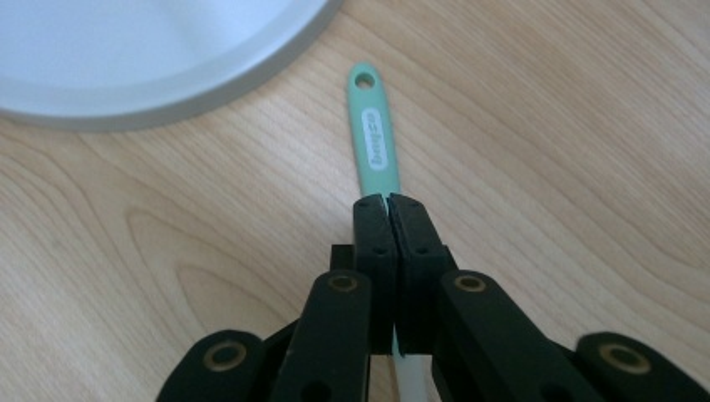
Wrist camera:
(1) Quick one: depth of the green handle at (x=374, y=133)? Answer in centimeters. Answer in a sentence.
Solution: From the viewpoint of this photo, the green handle at (x=374, y=133) is 14 cm away.
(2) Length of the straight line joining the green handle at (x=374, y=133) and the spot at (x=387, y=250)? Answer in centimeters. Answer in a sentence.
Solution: The real-world distance between the green handle at (x=374, y=133) and the spot at (x=387, y=250) is approximately 7 cm.
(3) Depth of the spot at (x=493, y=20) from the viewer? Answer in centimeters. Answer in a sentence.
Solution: Along the camera's viewing axis, the spot at (x=493, y=20) is 15 cm out.
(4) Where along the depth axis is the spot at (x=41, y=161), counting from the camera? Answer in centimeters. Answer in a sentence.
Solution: The estimated depth of the spot at (x=41, y=161) from the camera is 13 cm.
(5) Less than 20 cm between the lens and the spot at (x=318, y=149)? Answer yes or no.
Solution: Yes.
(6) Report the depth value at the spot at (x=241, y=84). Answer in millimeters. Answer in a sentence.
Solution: In this image, the depth of the spot at (x=241, y=84) is roughly 137 mm.
